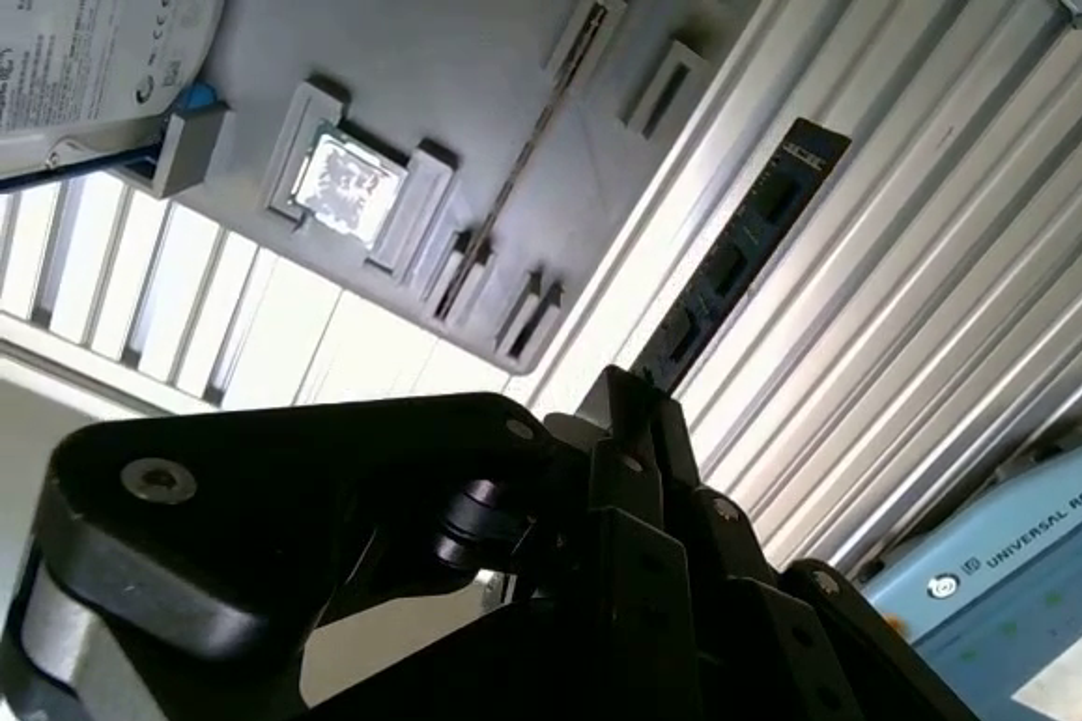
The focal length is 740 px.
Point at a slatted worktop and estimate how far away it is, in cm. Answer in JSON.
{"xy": [935, 245], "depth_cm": 33.4}
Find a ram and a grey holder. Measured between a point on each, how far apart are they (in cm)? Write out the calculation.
Ram: at (748, 225), depth ≈ 14.3 cm
Grey holder: at (451, 77), depth ≈ 28.8 cm
Offset in the image plane ≈ 13.4 cm
Depth offset = 28.8 − 14.3 = 14.5 cm
Total distance = √(offset in the image plane² + depth offset²) = √(13.4² + 14.5²) = 19.7 cm
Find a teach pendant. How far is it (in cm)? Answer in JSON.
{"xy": [1066, 598], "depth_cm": 40.1}
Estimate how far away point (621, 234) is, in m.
0.33
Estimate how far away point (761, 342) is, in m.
0.35
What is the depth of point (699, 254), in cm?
33.3
